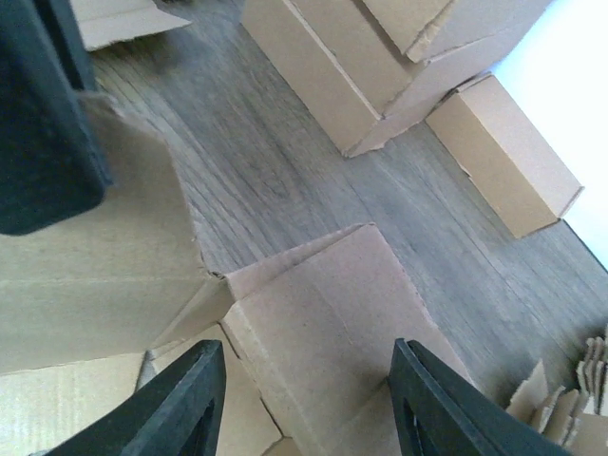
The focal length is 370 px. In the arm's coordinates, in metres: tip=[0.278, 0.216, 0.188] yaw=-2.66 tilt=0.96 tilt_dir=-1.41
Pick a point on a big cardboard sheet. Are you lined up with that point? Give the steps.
Big cardboard sheet: at (313, 336)
Spot straight below the gripper: (308, 361)
Offset right in the image ~ -0.002 m
Offset up in the image ~ 0.005 m
Image right, in the arm's axes = (cos(yaw), sin(yaw)) = (cos(-2.66), sin(-2.66)) = (-0.886, -0.463)
Image up, in the arm's axes = (-sin(yaw), cos(yaw)) = (0.463, -0.886)
Move = offset right * image right + offset up * image up = -0.002 * (-0.886, -0.463) + 0.005 * (0.463, -0.886) = (0.004, -0.004) m
Goal = tip + move = (0.278, 0.216) + (0.004, -0.004) = (0.282, 0.212) m
Distance to move = sqrt(0.004**2 + (-0.004)**2) = 0.006 m
Lined up (within 0.02 m)? 0.006 < 0.02, so yes
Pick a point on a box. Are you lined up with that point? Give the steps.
Box: at (509, 161)
Spot straight below the gripper: (308, 361)
Offset right in the image ~ 0.296 m
Offset up in the image ~ 0.231 m
Image right, in the arm's axes = (cos(yaw), sin(yaw)) = (cos(-2.66), sin(-2.66)) = (-0.886, -0.463)
Image up, in the arm's axes = (-sin(yaw), cos(yaw)) = (0.463, -0.886)
Move = offset right * image right + offset up * image up = 0.296 * (-0.886, -0.463) + 0.231 * (0.463, -0.886) = (-0.155, -0.342) m
Goal = tip + move = (0.278, 0.216) + (-0.155, -0.342) = (0.123, -0.126) m
Distance to move = sqrt((-0.155)**2 + (-0.342)**2) = 0.375 m
Lined up (within 0.02 m)? 0.375 >= 0.02, so no
